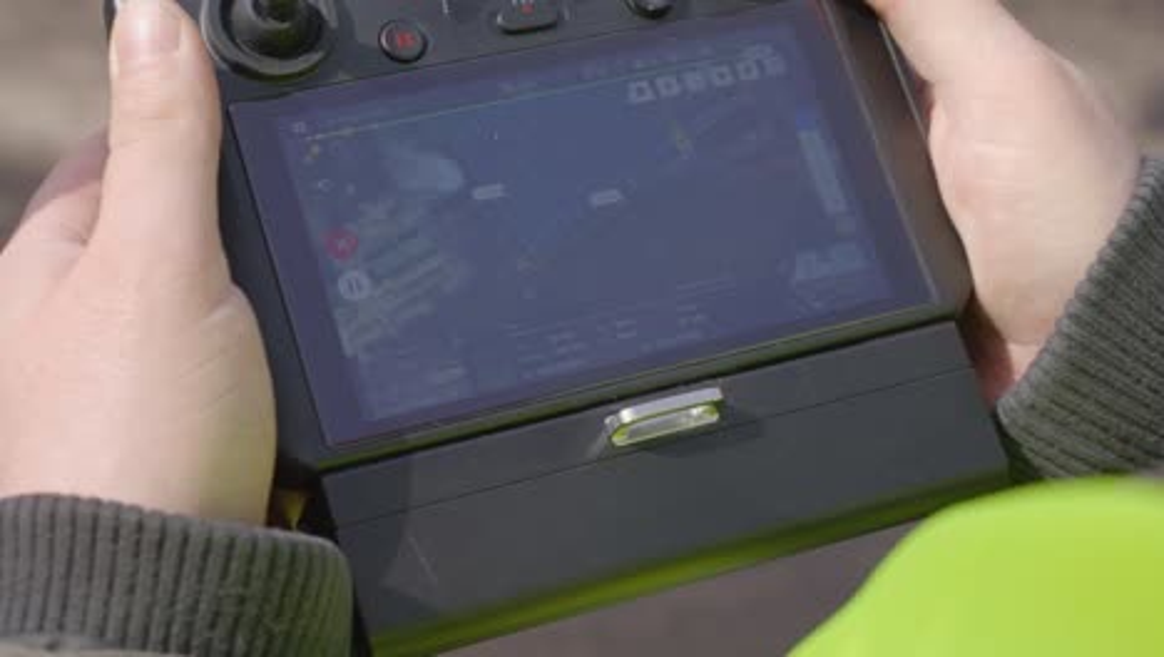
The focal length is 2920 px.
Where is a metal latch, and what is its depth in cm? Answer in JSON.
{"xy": [665, 416], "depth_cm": 74.9}
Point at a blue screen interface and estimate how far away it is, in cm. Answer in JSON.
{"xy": [568, 217], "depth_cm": 76.0}
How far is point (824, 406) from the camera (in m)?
0.76
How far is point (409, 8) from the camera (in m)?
0.77
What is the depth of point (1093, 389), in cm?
78.2
